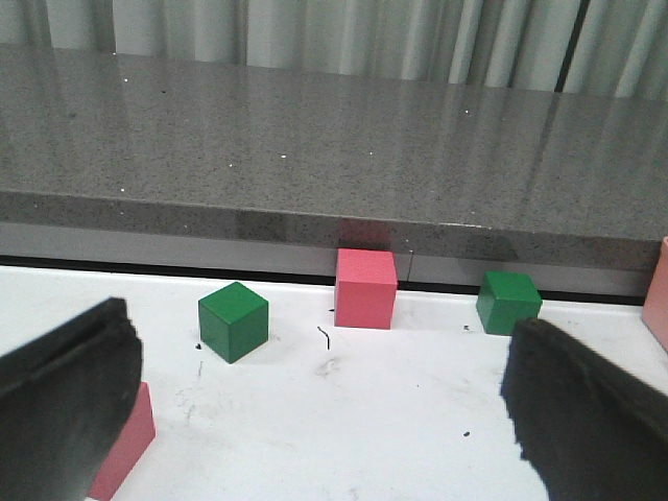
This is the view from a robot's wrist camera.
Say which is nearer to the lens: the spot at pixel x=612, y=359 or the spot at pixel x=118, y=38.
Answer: The spot at pixel x=612, y=359.
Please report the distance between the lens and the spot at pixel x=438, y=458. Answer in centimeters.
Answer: 41.2 cm.
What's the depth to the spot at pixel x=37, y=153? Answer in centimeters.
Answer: 61.8 cm.
